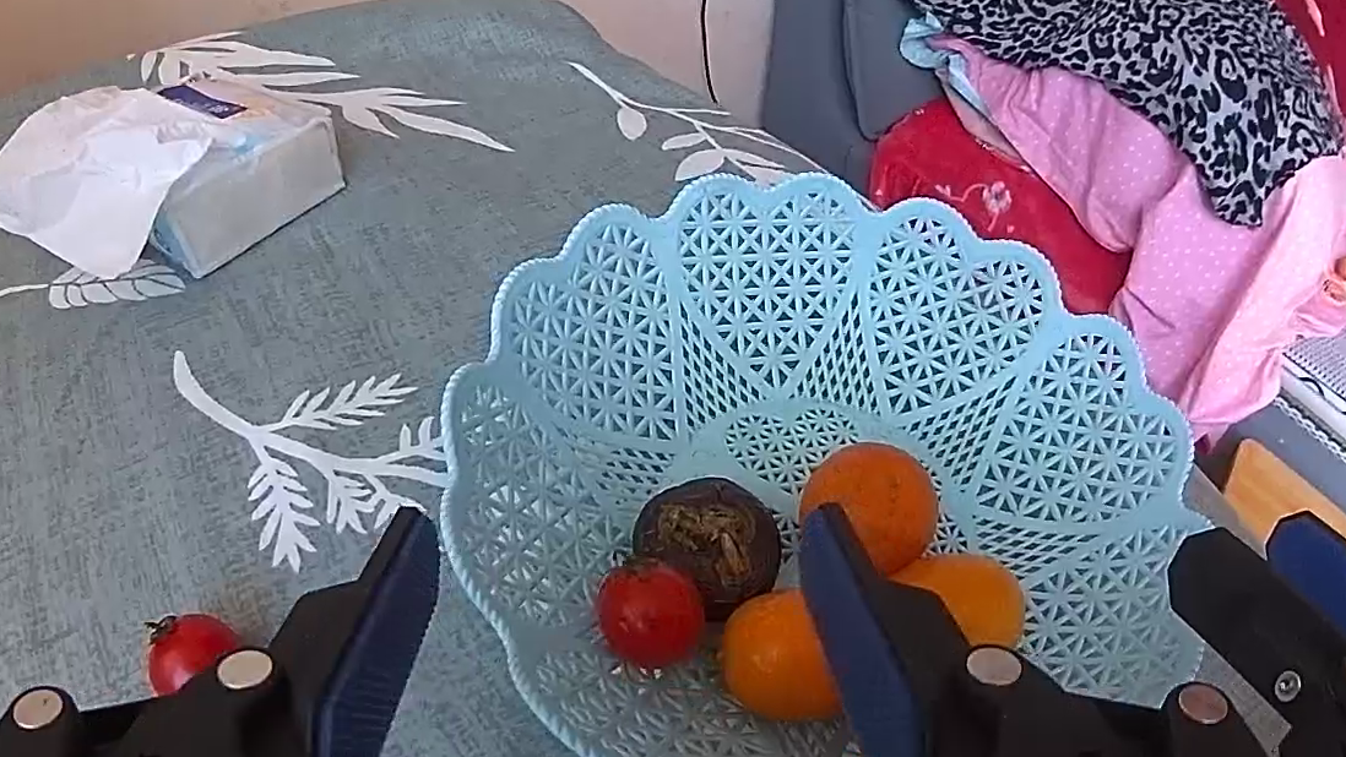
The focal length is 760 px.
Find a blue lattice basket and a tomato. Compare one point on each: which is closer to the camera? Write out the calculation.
Blue lattice basket: at (750, 278), depth ≈ 26.3 cm
Tomato: at (649, 611), depth ≈ 16.9 cm
Depths: 16.9 < 26.3
Closer to the camera: tomato
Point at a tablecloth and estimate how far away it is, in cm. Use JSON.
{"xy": [15, 450], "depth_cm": 21.1}
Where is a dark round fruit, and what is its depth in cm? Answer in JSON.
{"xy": [710, 535], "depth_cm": 18.9}
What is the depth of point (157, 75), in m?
0.394
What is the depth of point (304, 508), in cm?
21.5
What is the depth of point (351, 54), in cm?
44.5
